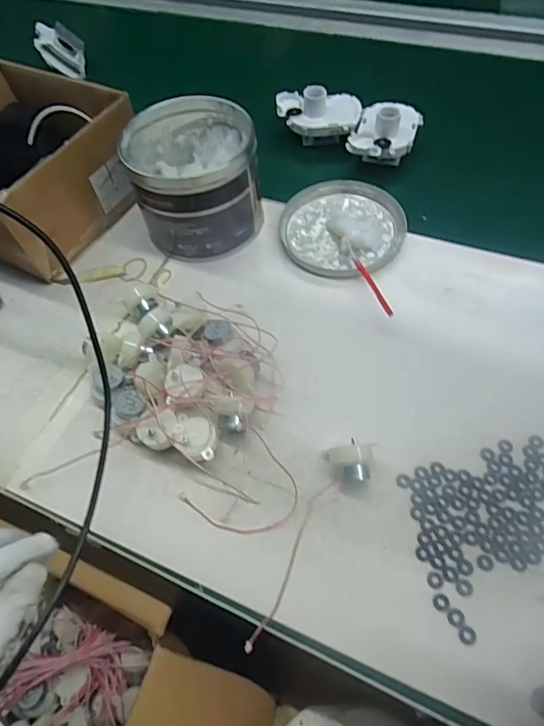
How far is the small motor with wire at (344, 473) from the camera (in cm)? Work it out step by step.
Endpoints: (338, 445), (250, 654)
True size ≈ 15.7 cm
Apparent size = sqrt((338 - 250)^2 + (654 - 445)^2) = 227 px
Focal length ≈ 450 px
Distance from the camera = focal length * true size / apparent size = 450 * 15.7 / 227 = 31.1 cm
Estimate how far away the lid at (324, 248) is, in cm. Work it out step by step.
Endpoints: (278, 229), (407, 229)
True size ≈ 13.7 cm
Apparent size = 407 - 278 = 129 px
Distance from the camera = focal length * true size / apparent size = 450 * 13.7 / 129 = 47.8 cm
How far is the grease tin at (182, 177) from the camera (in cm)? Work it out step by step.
Endpoints: (192, 95), (192, 260)
True size ≈ 16.9 cm
Apparent size = 260 - 95 = 165 px
Distance from the camera = focal length * true size / apparent size = 450 * 16.9 / 165 = 46.1 cm
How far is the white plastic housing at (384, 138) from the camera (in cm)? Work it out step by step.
Endpoints: (402, 103), (367, 162)
True size ≈ 8.0 cm
Apparent size = sqrt((402 - 367)^2 + (162 - 103)^2) = 69 px
Distance from the camera = focal length * true size / apparent size = 450 * 8.0 / 69 = 52.2 cm
